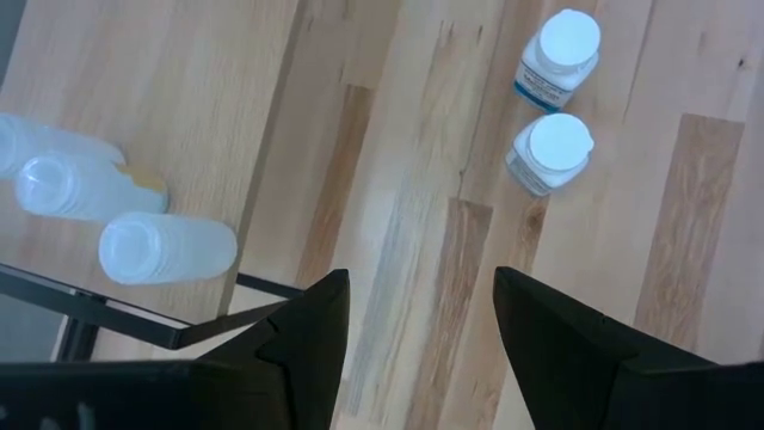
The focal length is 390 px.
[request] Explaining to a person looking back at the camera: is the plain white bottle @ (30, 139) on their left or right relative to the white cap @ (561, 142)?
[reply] Right
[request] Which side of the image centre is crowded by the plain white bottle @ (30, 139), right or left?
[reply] Left
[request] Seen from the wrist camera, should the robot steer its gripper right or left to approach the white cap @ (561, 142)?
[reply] Right
